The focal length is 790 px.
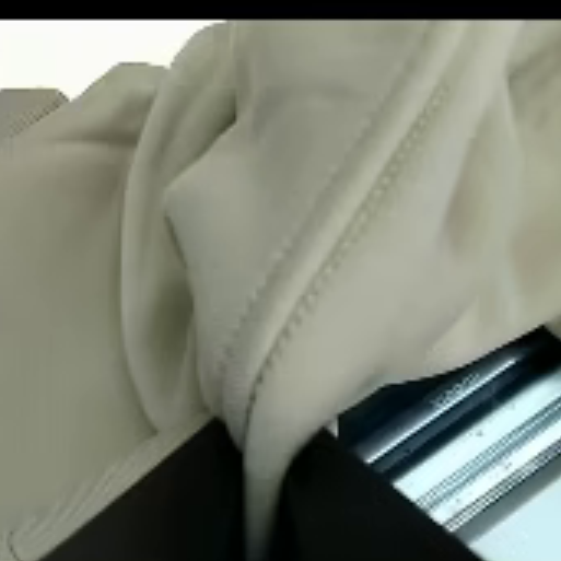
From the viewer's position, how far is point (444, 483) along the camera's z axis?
0.369 meters

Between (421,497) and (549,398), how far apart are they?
0.079m

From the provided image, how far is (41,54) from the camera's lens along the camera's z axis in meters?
0.324

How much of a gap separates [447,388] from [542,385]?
4.8 centimetres

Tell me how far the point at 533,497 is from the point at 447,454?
48 mm

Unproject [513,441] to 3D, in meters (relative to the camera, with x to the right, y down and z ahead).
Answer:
(0.111, 0.077, 0.378)

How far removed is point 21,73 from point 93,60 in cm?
3.0

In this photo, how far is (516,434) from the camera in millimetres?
379

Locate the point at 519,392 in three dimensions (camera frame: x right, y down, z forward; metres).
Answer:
(0.114, 0.053, 0.380)

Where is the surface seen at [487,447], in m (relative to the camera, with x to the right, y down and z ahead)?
(0.097, 0.079, 0.375)

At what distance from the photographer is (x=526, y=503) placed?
377 millimetres

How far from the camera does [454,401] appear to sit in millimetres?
373

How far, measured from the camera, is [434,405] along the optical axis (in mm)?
370

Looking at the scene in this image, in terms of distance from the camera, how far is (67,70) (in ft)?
1.071

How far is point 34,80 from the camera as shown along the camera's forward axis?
12.83 inches

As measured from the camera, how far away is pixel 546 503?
1.243 feet
